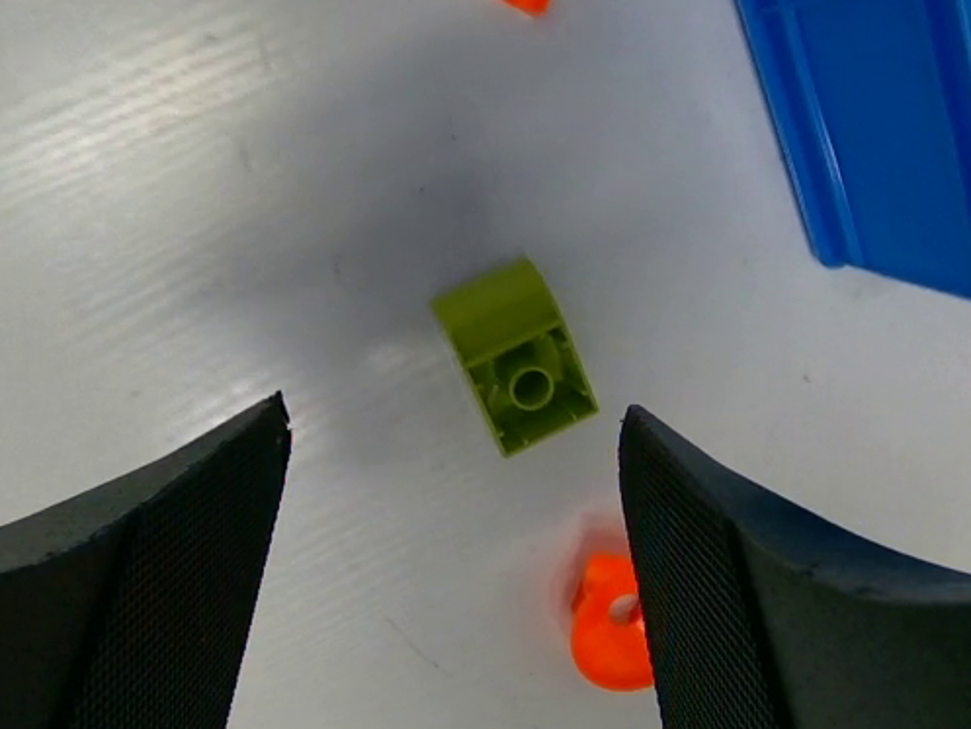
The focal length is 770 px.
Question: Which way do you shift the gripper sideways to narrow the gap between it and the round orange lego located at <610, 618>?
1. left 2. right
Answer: 2

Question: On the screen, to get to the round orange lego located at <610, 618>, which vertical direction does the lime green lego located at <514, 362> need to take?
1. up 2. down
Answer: 2

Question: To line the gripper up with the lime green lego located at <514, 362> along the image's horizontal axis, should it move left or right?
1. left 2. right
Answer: 2

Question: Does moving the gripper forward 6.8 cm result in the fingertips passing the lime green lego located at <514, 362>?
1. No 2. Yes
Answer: 2

